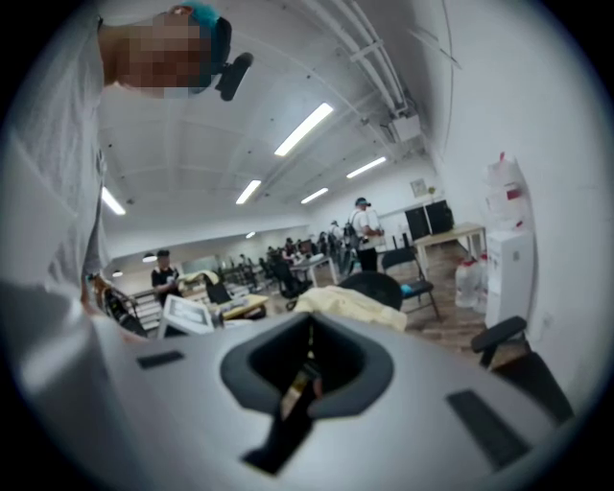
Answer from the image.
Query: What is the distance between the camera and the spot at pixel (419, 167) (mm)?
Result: 3705 mm
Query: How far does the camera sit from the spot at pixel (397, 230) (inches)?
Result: 178.5 in
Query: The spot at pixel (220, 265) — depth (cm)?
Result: 481.5 cm
